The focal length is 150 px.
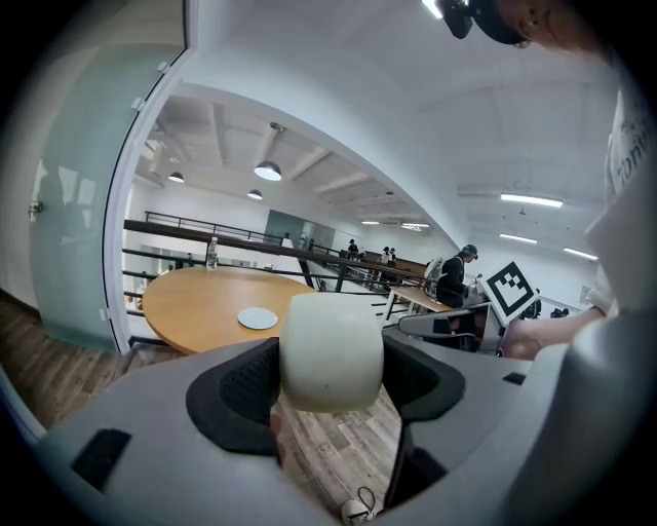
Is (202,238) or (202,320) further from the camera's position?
(202,238)

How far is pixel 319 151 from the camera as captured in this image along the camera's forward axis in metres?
3.967

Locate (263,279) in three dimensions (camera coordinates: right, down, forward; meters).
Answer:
(-0.457, 0.139, 1.052)

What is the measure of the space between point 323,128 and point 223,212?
6.012 m

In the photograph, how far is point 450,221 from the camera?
3304mm

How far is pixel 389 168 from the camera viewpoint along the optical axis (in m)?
1.806

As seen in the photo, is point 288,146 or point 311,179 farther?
point 311,179

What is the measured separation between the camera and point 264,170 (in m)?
2.516

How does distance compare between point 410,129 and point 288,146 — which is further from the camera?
point 288,146

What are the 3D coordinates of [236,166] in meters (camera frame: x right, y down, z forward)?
(-3.681, -3.812, 5.185)

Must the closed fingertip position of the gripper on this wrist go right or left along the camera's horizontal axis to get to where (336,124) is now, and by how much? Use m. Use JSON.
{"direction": "right", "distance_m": 0.085}

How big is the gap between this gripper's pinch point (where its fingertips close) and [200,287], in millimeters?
859

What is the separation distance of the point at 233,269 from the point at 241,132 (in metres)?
4.623

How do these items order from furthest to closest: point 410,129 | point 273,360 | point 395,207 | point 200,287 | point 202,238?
point 395,207
point 410,129
point 202,238
point 200,287
point 273,360

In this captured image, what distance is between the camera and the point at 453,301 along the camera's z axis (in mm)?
1639

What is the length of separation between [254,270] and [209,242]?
409mm

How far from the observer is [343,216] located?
7766 mm

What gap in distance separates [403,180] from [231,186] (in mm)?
6343

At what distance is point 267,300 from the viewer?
751 mm

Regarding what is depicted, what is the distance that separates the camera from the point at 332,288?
219.27 inches

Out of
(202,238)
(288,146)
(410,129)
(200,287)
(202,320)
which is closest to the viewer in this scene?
(202,320)

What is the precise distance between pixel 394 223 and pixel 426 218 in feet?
13.152

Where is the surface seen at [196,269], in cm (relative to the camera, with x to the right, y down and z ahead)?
(-87.3, 6.1, 85.1)

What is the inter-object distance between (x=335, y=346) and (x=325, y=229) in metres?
7.766

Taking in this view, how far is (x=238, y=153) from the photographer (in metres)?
4.410

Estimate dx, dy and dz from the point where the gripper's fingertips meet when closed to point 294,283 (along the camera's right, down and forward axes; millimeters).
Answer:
(-264, 120, 1060)

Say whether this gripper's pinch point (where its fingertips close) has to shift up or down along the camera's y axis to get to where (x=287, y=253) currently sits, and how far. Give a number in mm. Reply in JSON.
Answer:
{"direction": "up", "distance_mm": 121}
